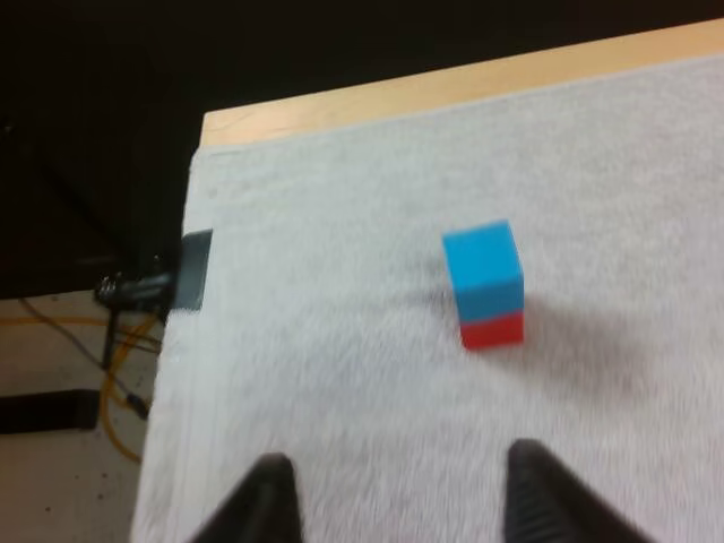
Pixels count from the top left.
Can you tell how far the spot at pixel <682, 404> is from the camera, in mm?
396 mm
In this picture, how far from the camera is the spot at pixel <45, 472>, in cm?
143.5 cm
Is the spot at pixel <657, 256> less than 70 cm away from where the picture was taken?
yes
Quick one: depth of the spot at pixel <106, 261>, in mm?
1433 mm
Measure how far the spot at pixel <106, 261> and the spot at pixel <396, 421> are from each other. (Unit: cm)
116.0 cm
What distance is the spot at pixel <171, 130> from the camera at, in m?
0.897 m
